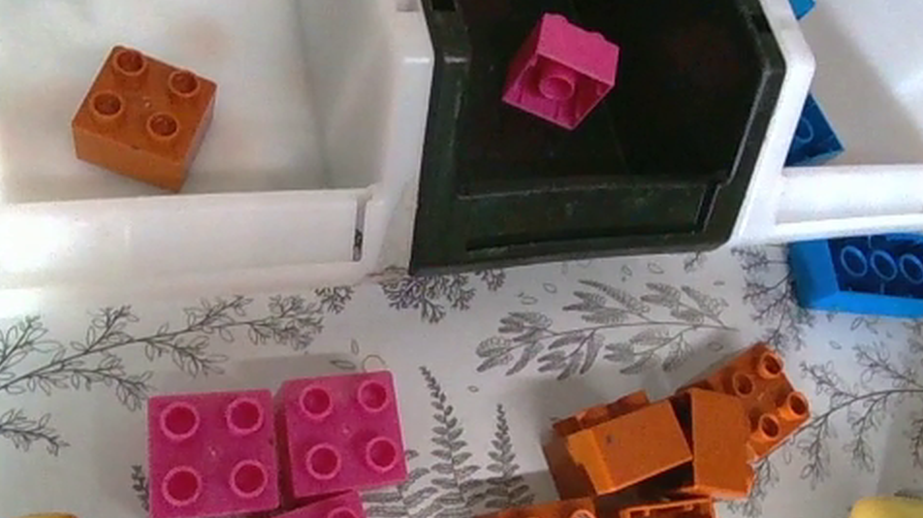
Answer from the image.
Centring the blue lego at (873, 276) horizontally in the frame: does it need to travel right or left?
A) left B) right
A
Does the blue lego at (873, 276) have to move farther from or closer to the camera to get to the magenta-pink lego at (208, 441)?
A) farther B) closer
B
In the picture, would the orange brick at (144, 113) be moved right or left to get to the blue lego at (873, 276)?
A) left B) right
B
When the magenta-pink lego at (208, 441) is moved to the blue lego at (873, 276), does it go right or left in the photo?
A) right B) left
A
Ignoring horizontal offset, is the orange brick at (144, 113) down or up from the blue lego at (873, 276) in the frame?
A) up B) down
A
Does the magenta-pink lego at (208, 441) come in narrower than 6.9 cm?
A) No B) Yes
B
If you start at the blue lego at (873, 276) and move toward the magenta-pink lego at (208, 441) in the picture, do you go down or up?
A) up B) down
B
